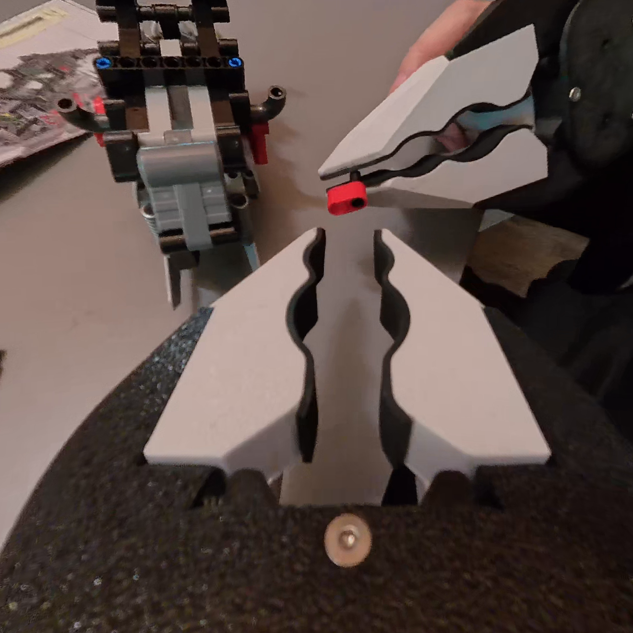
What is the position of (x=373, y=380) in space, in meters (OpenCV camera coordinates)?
(0.028, 0.028, 0.182)

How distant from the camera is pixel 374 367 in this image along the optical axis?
184mm

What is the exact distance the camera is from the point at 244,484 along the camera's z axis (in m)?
0.064

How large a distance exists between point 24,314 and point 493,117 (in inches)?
9.36

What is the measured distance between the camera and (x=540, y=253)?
108.2cm

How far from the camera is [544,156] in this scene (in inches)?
6.21

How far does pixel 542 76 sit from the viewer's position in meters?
0.150

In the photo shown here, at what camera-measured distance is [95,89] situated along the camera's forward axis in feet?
0.835

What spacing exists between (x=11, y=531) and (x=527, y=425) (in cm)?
17.0

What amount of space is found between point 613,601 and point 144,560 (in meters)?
0.056

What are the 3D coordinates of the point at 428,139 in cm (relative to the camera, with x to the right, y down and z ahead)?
(8.1, -12.6, 25.3)

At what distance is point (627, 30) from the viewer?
0.139 meters

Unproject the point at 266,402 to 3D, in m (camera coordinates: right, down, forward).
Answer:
(-0.009, 0.015, 0.076)

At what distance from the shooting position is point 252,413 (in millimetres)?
74

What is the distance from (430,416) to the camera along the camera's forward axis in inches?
2.79
